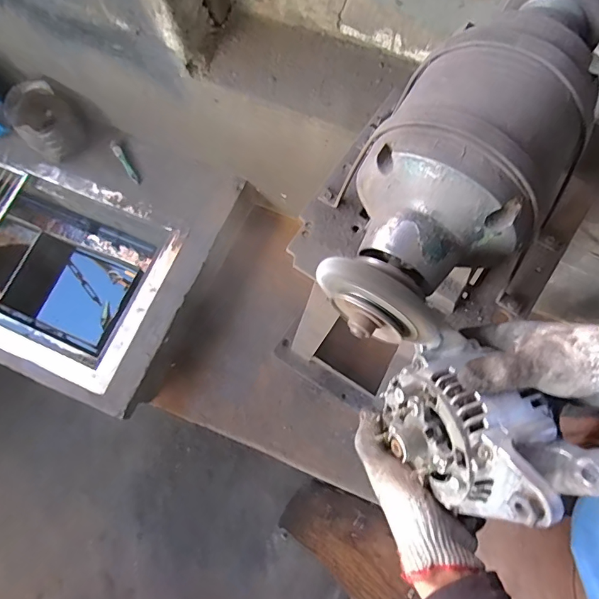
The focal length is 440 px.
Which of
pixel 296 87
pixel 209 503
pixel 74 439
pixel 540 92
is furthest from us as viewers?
pixel 74 439

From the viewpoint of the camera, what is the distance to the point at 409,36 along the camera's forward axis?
865 mm

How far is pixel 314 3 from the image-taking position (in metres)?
0.882

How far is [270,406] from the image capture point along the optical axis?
4.174 ft

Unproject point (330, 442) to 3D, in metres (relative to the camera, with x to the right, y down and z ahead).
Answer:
(0.086, 0.400, 1.239)

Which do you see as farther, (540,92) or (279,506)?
(279,506)

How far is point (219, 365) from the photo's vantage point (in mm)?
1287

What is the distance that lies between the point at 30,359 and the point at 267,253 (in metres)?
0.720

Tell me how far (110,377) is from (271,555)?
117.6 centimetres

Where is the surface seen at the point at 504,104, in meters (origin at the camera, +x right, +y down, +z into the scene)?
(0.159, -0.152, 0.342)

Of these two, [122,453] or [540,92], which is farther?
[122,453]

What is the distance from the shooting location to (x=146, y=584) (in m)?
1.825

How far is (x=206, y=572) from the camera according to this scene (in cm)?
183.2

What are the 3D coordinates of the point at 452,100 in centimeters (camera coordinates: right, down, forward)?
(12.3, -15.9, 35.3)

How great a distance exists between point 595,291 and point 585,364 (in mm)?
954

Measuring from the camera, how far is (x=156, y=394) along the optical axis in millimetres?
1232

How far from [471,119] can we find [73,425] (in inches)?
91.40

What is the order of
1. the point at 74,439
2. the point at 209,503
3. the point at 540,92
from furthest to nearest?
the point at 74,439 → the point at 209,503 → the point at 540,92

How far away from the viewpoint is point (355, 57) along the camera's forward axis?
0.937 m

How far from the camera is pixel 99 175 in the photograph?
1.373 metres

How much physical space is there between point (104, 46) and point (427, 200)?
984mm

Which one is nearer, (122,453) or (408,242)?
(408,242)

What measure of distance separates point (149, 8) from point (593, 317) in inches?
50.73
